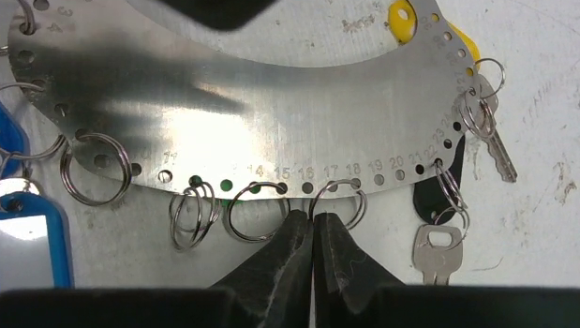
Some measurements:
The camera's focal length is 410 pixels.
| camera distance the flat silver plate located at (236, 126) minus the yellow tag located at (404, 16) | -2.7 cm |
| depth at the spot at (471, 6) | 18.5 cm |
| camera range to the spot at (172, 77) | 14.2 cm |
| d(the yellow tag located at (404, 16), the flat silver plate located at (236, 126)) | 8.9 cm |
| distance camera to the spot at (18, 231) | 12.6 cm |
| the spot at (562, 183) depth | 19.3 cm |
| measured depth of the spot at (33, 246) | 12.7 cm |
